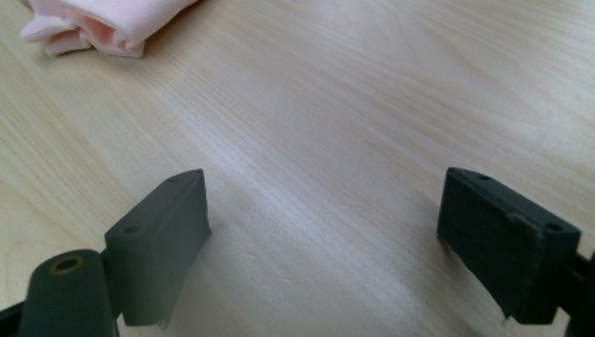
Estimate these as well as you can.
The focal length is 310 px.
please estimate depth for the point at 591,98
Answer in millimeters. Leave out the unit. 131
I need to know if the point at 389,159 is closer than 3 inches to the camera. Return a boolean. false
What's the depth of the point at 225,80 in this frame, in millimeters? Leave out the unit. 136
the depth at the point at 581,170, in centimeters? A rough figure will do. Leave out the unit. 11
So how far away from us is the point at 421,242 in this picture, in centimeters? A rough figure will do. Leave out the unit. 10
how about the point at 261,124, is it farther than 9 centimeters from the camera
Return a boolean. true
